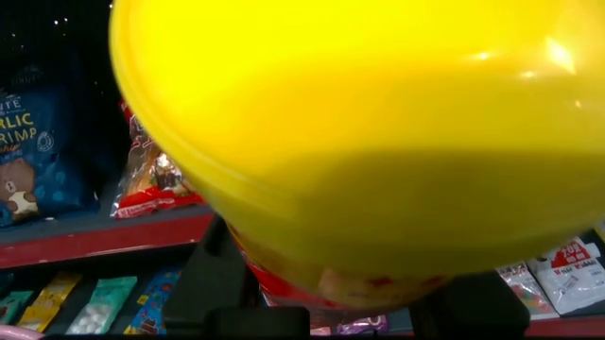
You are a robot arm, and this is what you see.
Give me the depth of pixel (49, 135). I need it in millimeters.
Around 564 mm
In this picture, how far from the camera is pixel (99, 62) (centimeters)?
Around 66.4 cm
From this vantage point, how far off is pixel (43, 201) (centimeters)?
Around 54.8 cm
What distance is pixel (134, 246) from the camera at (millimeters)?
Around 490 mm
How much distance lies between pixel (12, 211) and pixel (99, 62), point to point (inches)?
Around 13.5 in
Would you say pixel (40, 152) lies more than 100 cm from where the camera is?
No
